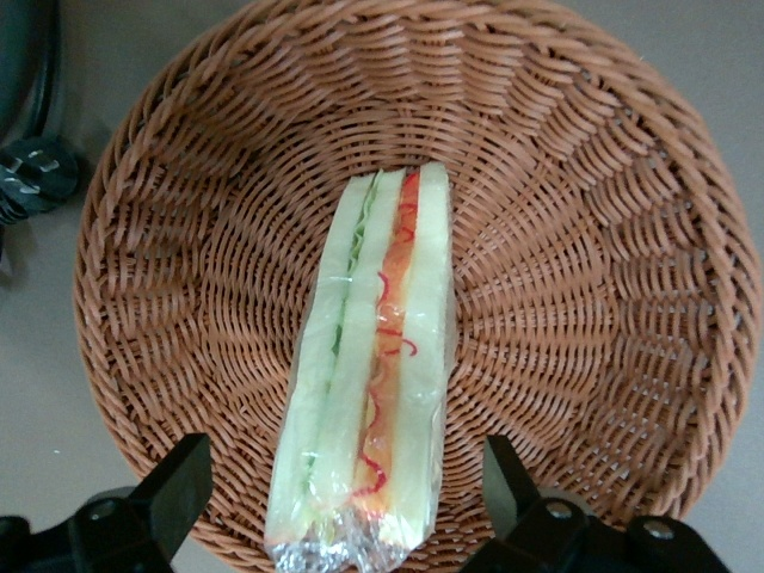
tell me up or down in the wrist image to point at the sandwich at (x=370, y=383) up
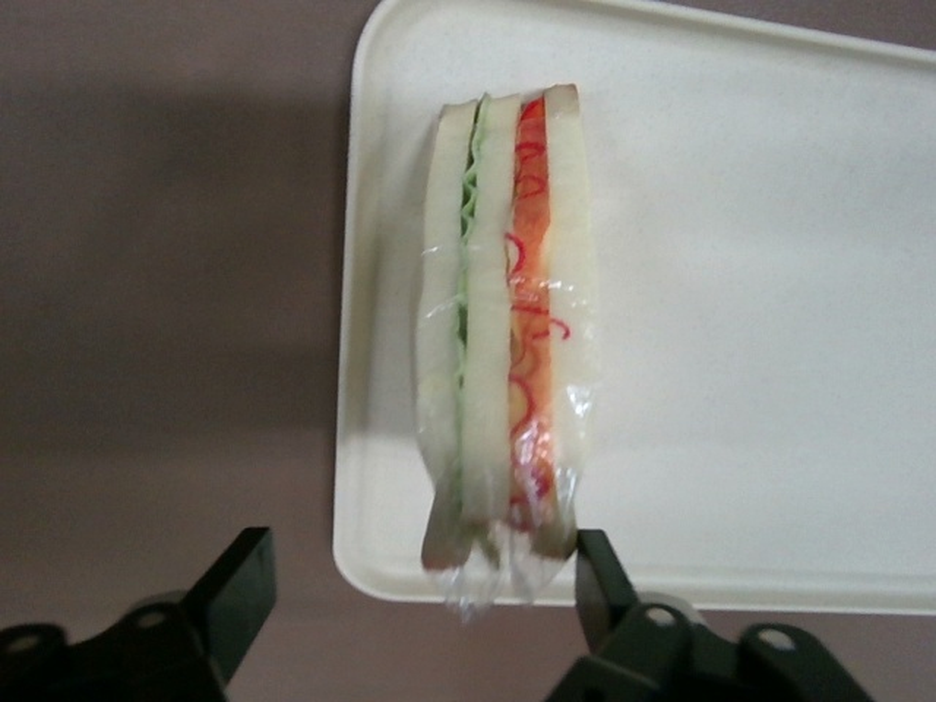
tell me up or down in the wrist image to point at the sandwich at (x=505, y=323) up
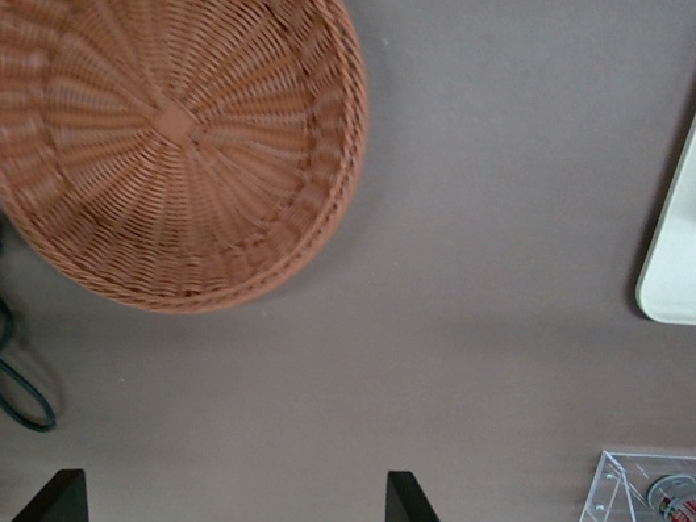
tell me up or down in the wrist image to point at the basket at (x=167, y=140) up
